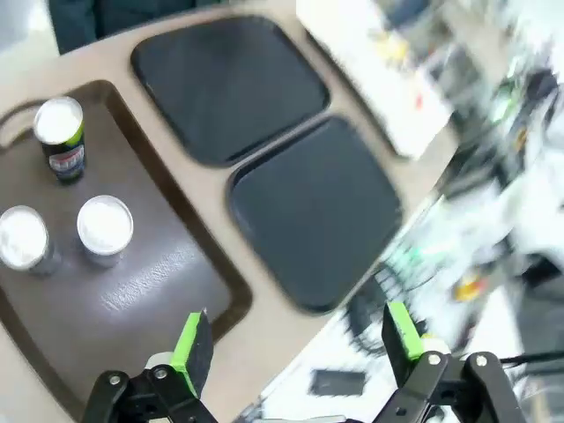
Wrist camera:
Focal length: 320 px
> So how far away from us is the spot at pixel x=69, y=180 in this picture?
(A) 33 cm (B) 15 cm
A
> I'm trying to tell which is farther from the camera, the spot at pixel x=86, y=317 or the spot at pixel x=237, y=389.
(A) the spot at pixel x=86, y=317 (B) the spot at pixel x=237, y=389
B
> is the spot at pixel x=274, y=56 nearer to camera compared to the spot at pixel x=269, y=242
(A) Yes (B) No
B
